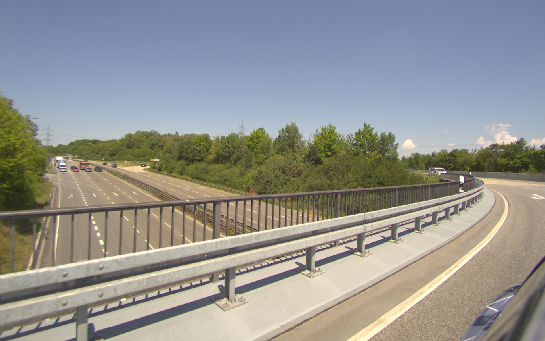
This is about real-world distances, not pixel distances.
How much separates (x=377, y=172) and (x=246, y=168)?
39.5 metres

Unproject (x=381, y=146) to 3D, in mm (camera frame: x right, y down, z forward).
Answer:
(21230, -3761, 53106)

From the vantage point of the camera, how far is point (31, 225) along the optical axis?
26.8 meters

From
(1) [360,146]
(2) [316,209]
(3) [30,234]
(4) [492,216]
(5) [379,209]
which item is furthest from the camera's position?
(1) [360,146]

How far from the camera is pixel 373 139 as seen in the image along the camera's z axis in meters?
59.2

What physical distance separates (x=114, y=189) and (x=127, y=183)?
39.2 feet

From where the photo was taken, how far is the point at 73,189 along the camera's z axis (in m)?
60.4

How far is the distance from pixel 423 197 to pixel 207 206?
42.8 metres

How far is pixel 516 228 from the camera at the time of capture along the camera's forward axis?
7546mm

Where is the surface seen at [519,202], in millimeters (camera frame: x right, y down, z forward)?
(12347, 1671, 13891)

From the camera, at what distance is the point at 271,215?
4182 cm

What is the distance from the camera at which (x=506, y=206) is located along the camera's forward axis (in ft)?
40.2

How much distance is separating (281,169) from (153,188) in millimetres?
29725

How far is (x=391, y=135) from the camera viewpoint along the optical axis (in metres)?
51.7

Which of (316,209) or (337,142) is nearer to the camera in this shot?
(316,209)

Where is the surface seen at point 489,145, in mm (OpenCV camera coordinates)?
(58215, -5585, 74376)

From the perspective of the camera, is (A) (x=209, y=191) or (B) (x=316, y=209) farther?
(A) (x=209, y=191)

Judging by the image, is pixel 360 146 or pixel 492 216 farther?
pixel 360 146

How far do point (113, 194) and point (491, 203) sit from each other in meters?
59.2

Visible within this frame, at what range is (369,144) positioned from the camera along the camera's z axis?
2379 inches

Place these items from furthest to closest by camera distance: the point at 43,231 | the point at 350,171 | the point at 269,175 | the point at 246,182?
1. the point at 246,182
2. the point at 269,175
3. the point at 350,171
4. the point at 43,231

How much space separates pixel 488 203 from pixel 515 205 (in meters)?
1.76

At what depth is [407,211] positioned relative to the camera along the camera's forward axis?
19.2 feet
